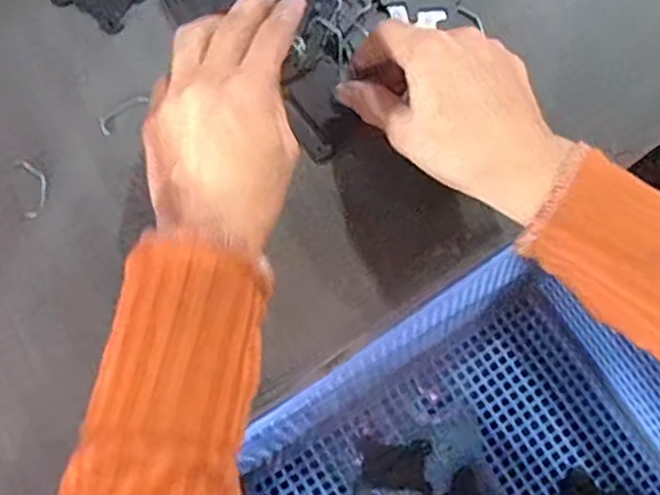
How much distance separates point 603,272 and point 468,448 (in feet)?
0.722

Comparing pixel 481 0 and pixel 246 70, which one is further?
pixel 481 0

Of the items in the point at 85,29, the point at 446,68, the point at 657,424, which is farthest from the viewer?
the point at 657,424

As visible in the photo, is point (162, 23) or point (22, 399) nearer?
point (22, 399)

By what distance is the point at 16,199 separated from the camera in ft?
1.248

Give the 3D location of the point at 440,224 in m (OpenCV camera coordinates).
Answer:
(0.061, -0.013, 0.376)

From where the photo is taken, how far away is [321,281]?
1.220 ft

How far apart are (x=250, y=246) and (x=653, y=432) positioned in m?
0.329

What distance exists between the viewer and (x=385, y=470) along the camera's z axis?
1.552 ft

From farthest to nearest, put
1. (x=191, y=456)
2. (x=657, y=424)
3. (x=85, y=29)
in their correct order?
(x=657, y=424), (x=85, y=29), (x=191, y=456)

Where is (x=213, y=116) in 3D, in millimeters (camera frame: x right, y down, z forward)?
(-51, -58, 300)

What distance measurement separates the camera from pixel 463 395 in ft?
1.589

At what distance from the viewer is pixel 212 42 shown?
32.6cm

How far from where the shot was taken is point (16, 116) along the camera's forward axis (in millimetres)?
390

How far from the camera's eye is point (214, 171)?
301mm

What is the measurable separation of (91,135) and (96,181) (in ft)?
0.091

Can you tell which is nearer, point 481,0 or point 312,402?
point 481,0

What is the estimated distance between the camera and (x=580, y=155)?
30.8cm

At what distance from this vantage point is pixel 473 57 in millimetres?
312

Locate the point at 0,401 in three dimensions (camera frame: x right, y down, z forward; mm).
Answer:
(-163, 75, 359)

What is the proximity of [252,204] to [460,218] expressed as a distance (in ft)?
0.412

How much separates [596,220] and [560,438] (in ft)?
0.778

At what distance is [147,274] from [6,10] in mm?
220
